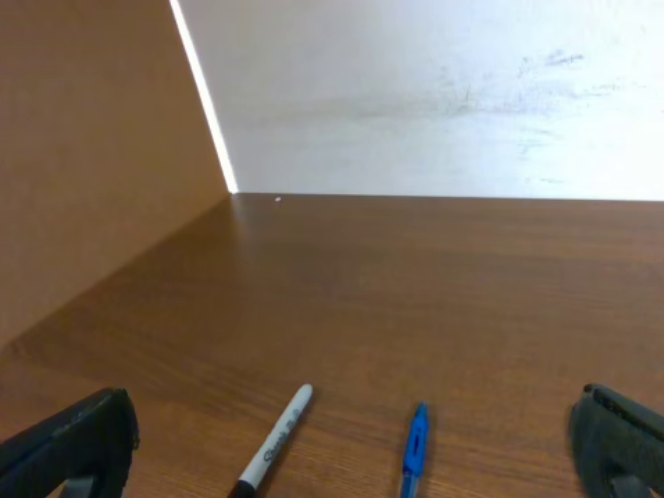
After the white marker at (250, 479) and the blue pen at (413, 457) trade places, the blue pen at (413, 457) ends up on which side of where it started in the image, left or right? Answer: left
Nudge the blue pen at (413, 457) a little rightward in the picture: are the white marker at (250, 479) and the blue pen at (413, 457) then closer together or further apart? Answer: further apart
